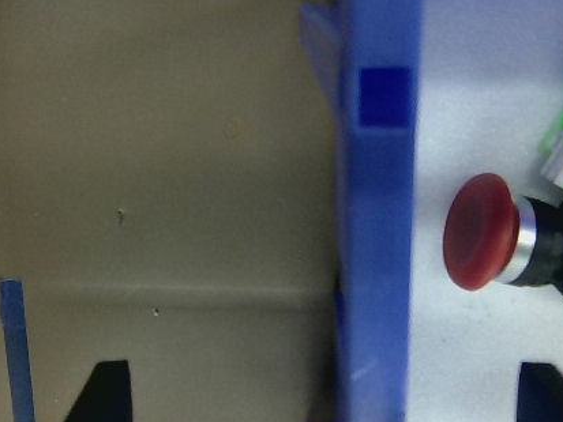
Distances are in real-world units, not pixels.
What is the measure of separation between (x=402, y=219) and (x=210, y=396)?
0.648 ft

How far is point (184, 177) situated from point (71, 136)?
0.046 metres

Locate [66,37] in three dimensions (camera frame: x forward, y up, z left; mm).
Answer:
(228, 64, 80)

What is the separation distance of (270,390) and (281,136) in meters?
0.112

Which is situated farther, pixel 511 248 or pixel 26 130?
pixel 26 130

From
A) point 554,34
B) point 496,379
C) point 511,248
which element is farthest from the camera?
point 496,379

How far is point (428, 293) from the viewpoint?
24.5cm

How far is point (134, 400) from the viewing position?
0.281 metres

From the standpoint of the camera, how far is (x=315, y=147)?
24.4 centimetres

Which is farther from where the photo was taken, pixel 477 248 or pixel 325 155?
pixel 325 155

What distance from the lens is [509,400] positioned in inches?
10.19

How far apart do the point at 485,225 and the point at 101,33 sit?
150 millimetres

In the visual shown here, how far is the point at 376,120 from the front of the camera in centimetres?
10.1

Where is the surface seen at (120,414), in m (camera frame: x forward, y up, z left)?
(0.135, -0.043, 0.034)

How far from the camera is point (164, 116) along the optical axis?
23.9 cm

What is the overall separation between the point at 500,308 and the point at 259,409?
111 millimetres

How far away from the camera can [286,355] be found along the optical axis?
10.79 inches

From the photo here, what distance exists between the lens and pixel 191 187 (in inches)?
9.80

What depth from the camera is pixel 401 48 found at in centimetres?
9.6

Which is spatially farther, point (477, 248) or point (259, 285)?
point (259, 285)

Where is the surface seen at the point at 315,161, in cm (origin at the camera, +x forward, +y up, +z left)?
(24.6, 2.0, -1.3)

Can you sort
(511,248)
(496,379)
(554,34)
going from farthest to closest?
(496,379) → (554,34) → (511,248)
